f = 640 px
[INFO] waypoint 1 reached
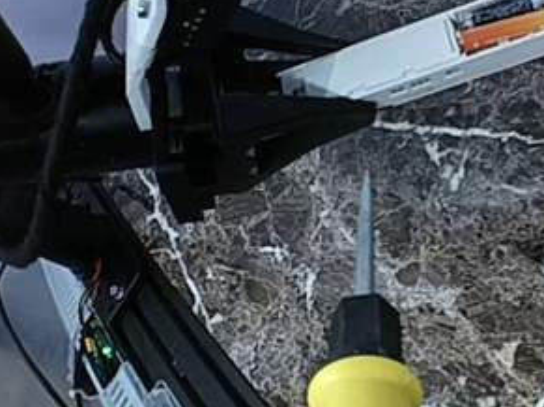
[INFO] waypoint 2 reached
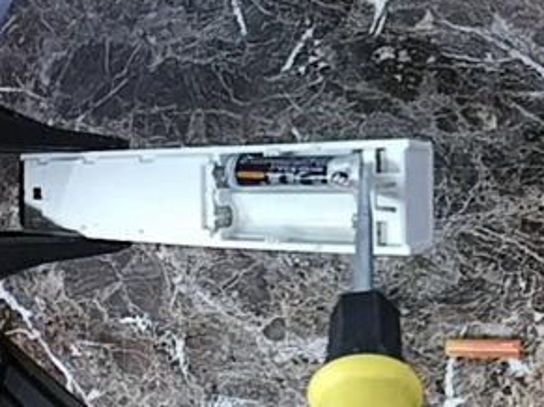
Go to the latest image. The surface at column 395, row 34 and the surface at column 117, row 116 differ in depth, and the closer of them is the surface at column 395, row 34.
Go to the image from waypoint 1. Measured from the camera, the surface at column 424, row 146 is 409 mm away.
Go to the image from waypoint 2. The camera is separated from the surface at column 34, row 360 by 520 mm.
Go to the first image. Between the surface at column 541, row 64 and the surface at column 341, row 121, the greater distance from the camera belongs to the surface at column 541, row 64.
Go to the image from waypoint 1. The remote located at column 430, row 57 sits 275 mm from the camera.
